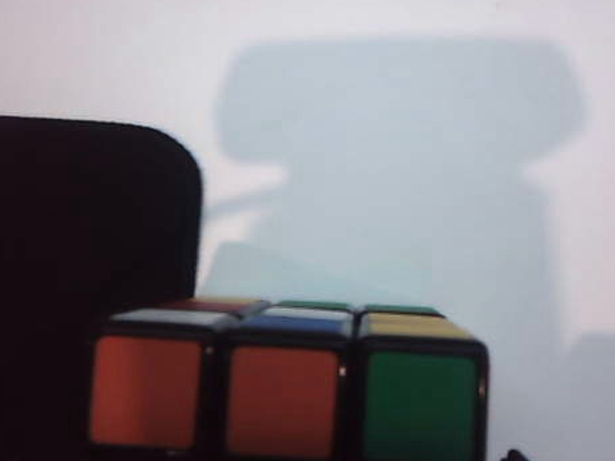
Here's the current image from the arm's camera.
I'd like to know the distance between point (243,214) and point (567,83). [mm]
roughly 81 mm

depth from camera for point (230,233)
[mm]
roughly 144 mm

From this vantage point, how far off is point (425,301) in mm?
roughly 139 mm

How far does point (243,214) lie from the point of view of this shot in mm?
roughly 144 mm

